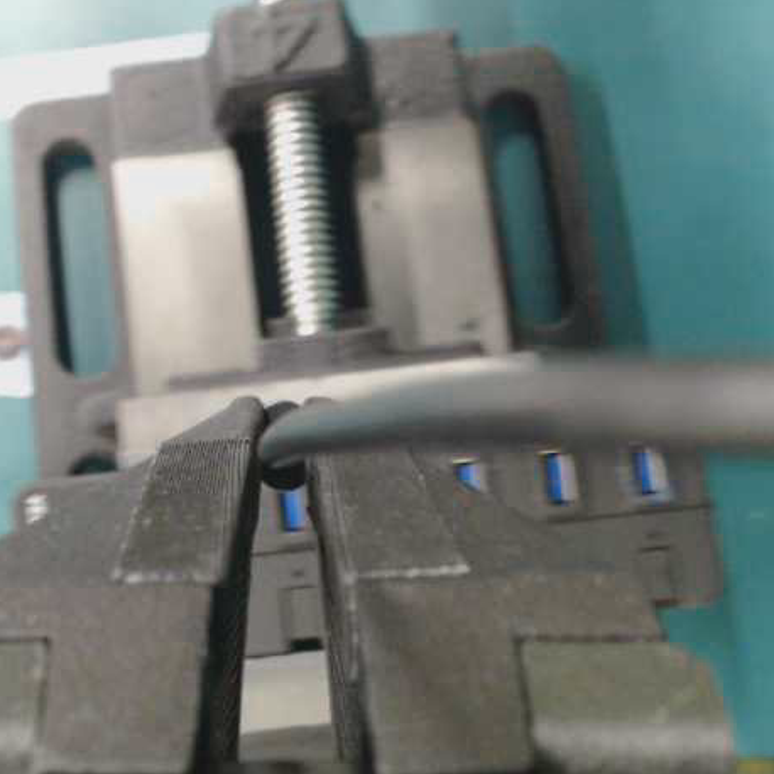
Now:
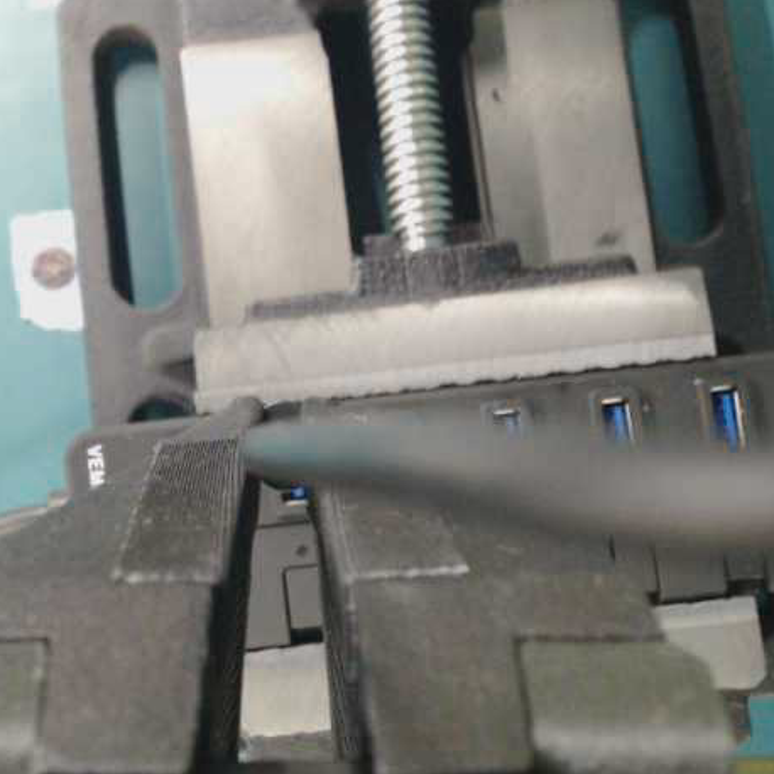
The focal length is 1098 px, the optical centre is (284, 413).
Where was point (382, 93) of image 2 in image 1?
[278, 203]
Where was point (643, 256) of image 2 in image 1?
[499, 339]
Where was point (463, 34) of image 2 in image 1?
[347, 154]
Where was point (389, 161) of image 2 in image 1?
[283, 259]
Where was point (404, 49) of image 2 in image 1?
[300, 169]
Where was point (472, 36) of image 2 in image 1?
[355, 156]
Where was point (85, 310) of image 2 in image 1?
[32, 378]
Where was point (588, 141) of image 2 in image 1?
[454, 244]
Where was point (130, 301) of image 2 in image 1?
[71, 372]
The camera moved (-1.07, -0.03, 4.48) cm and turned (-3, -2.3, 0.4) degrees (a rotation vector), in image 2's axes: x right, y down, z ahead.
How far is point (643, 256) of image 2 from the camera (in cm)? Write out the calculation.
Match in image 1: (499, 339)
Lens distortion: small
Corrected for the turn = (499, 339) rotated by (3, 2.3, -0.4) degrees = (546, 278)
Shift in x = 546 - 643 = -97 px
Pixels from centre = 546 - 284 = 262 px
Depth = (focal length × move right - pixels from centre × move ahead) / shift = (1098 × (-1.07) - 262 × 4.48) / (-97) = (-1174.86 - 1173.76) / (-97) = -2348.62 / (-97) = 24.2 cm
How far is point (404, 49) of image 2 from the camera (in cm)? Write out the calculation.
Match in image 1: (300, 169)
Lens distortion: small
Corrected for the turn = (300, 169) rotated by (3, 2.3, -0.4) degrees = (343, 107)
Shift in x = 343 - 404 = -61 px
Pixels from centre = 343 - 284 = 59 px
Depth = (focal length × move right - pixels from centre × move ahead) / shift = (1098 × (-1.07) - 59 × 4.48) / (-61) = (-1174.86 - 264.32) / (-61) = -1439.18 / (-61) = 23.6 cm
